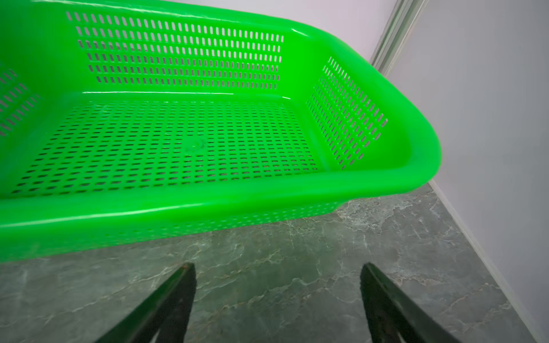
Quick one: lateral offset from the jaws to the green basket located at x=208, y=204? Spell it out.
left three centimetres

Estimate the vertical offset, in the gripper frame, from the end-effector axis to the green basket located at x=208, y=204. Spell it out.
up four centimetres

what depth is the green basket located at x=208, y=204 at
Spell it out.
eight centimetres

